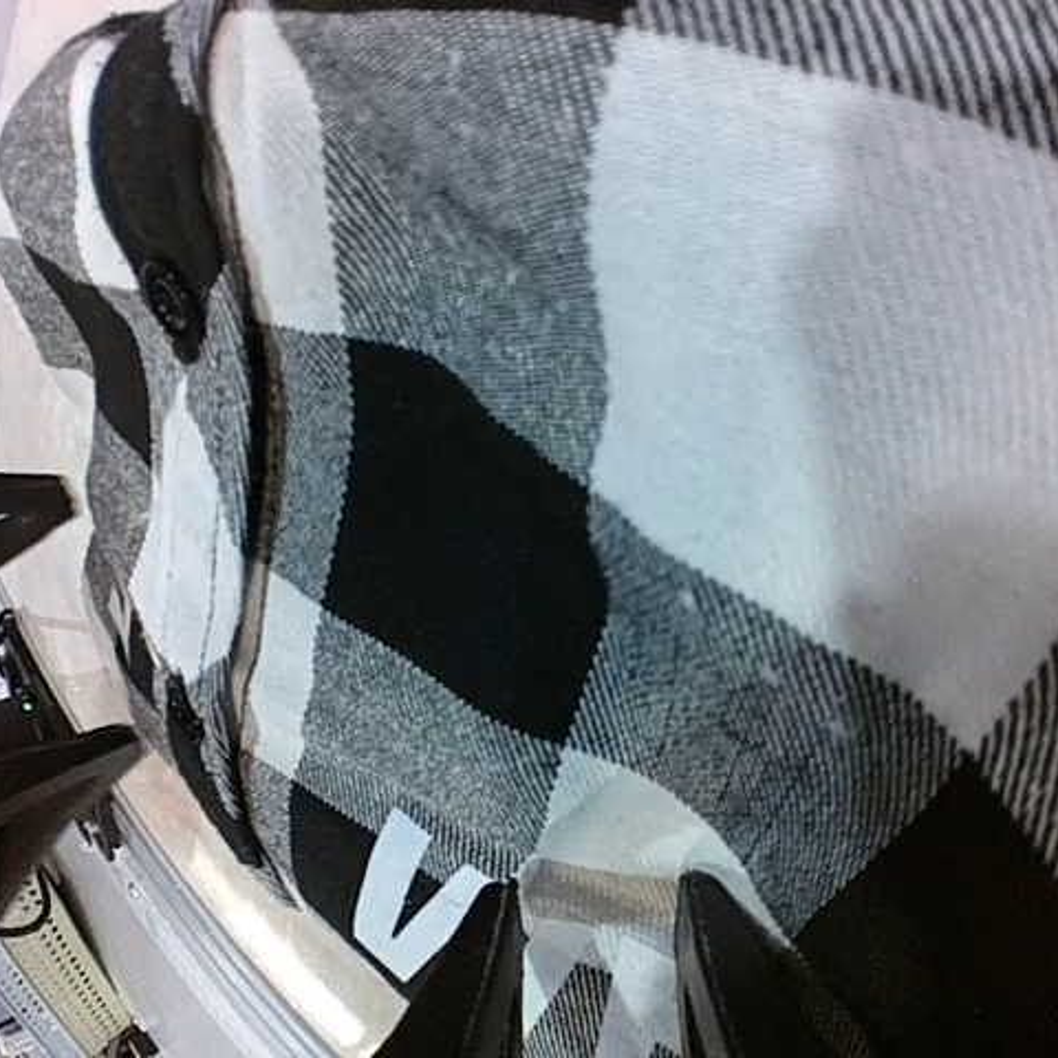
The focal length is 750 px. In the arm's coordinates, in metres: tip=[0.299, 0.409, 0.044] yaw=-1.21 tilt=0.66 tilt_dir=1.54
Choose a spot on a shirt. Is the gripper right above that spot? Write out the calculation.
Shirt: pixel (677, 435)
Spot straight below the gripper: (598, 913)
Error right in the image ≈ 0.017 m
Error up in the image ≈ 0.065 m
Image right, in the arm's axes = (cos(yaw), sin(yaw)) = (cos(-1.21), sin(-1.21)) = (0.353, -0.936)
Image up, in the arm's axes = (-sin(yaw), cos(yaw)) = (0.936, 0.353)
Move = error right × image right + error up × image up = 0.017 × (0.353, -0.936) + 0.065 × (0.936, 0.353) = (0.067, 0.007) m
Target = tip + move = (0.299, 0.409) + (0.067, 0.007) = (0.366, 0.416) m
Distance to move = √(0.067² + 0.007²) = 0.067 m
Lined up (within 0.02 m)? 0.067 ≥ 0.02, so no
